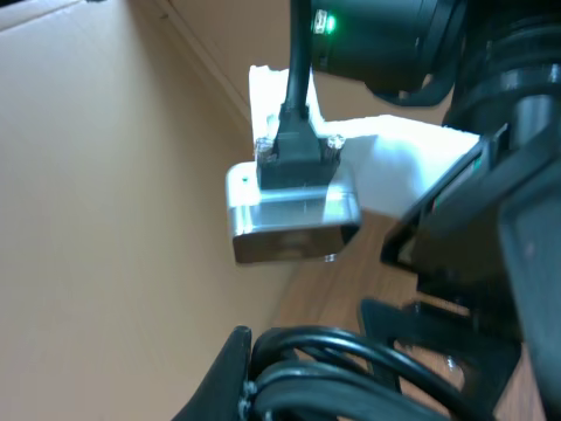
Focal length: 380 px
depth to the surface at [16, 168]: 21.8 in
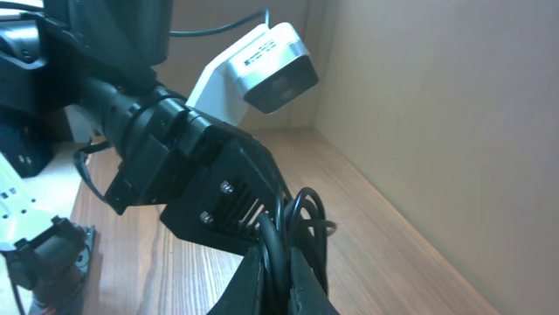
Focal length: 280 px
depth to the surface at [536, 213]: 19.5 in
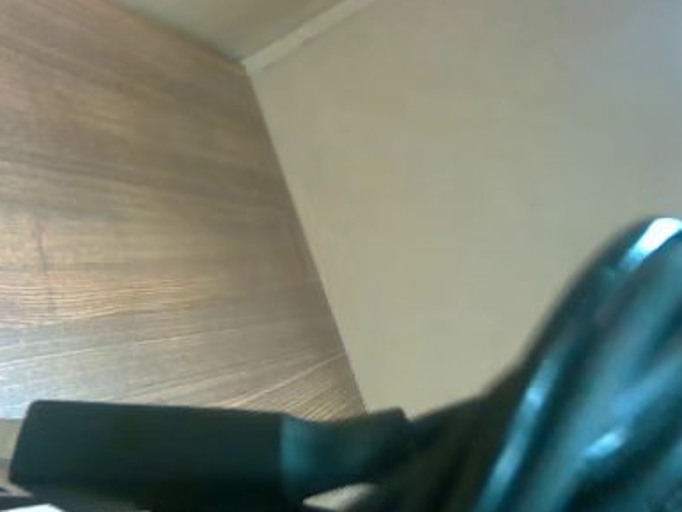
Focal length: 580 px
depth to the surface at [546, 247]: 30.6 in
